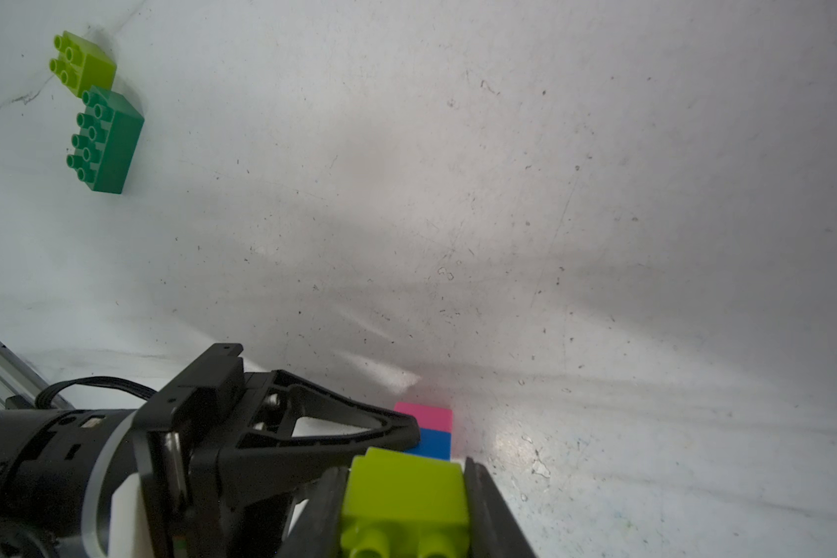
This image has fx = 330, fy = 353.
1. If a cursor that belongs on the lime-green brick at [81, 66] sat on the green block at [404, 517] instead, which way would it be off, left or right?
Right.
2. With +z pointing forward from the camera, does the green block at [404, 517] have the lesser z coordinate compared with the lime-green brick at [81, 66]?
Yes.
3. Moving sideways at a steady speed, the lime-green brick at [81, 66] would exit the picture slowest by heading which way, left or right?
Right.
4. A rangefinder aimed at the green block at [404, 517] accidentally measured the lime-green brick at [81, 66] instead. Is the resulting reading for the green block at [404, 517] too low or too high?
Too high.
